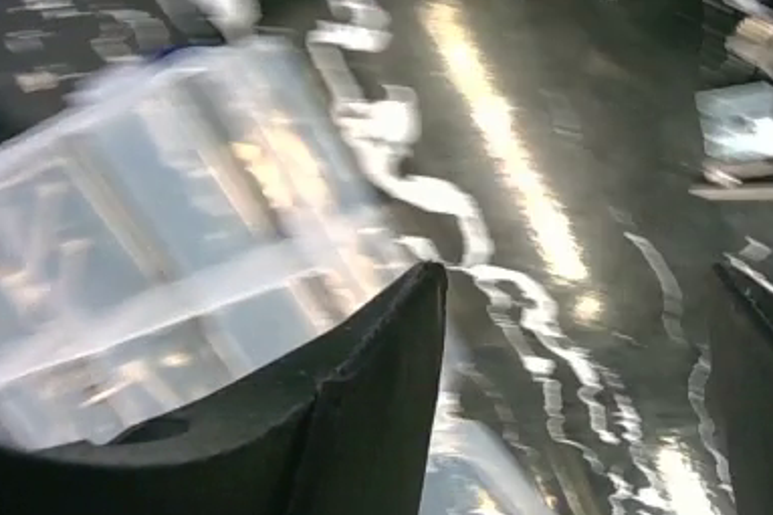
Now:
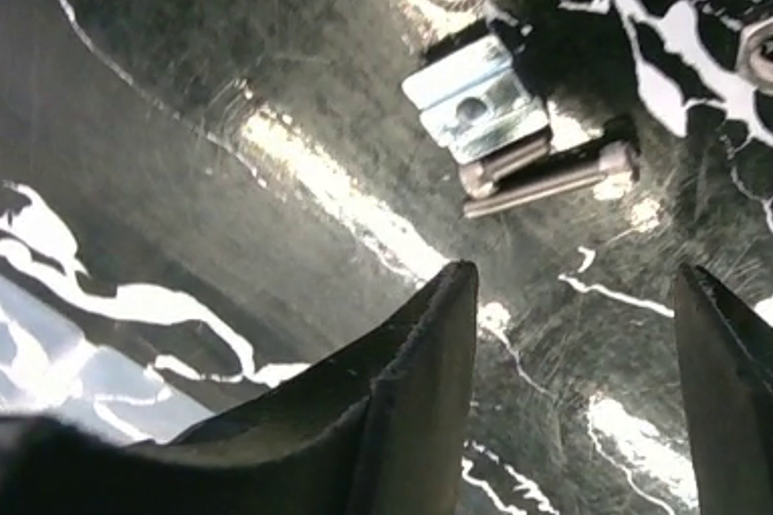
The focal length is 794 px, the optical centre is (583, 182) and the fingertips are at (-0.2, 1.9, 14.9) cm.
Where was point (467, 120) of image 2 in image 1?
[729, 130]
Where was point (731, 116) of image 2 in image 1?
out of view
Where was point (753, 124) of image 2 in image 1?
out of view
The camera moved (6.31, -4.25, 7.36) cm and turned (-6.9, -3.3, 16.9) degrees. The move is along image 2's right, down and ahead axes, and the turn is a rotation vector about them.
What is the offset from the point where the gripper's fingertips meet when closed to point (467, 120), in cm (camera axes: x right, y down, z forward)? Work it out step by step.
Match in image 1: (729, 130)
Lens distortion: small
Corrected for the turn = (729, 130) rotated by (6.9, 3.3, -16.9) degrees = (743, -16)
Parallax in x = 743 - 467 = 276 px
Pixels from centre = 743 - 583 = 160 px
Depth = (focal length × move right - pixels from centre × move ahead) / parallax = (794 × 6.31 - 160 × 7.36) / 276 = (5010.14 - 1177.6) / 276 = 3832.54 / 276 = 13.9 cm
Right of the camera = (x - centre x) × depth / focal length = (467 - 583) × 13.9 / 794 = -2.0 cm
Down from the camera = (y - centre y) × depth / focal length = (120 - 182) × 13.9 / 794 = -1.1 cm
From the fingertips = (right, down, depth) - fingertips = (-2.0, -1.1, 13.9) - (-0.2, 1.9, 14.9) = (-1.8, -3.0, -1.0) cm
Is that point where the fingertips would close? no
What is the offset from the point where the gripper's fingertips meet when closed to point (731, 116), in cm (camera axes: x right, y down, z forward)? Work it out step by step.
Match in image 1: out of view, so can't triangulate
Depth ≈ 14.4 cm
Right of the camera = (x - centre x) × depth / focal length = (731 - 583) × 14.4 / 794 = 2.7 cm
Down from the camera = (y - centre y) × depth / focal length = (116 - 182) × 14.4 / 794 = -1.2 cm
From the fingertips = (right, down, depth) - fingertips = (2.7, -1.2, 14.4) - (-0.2, 1.9, 14.9) = (2.9, -3.1, -0.5) cm
Is that point where the fingertips would close? no
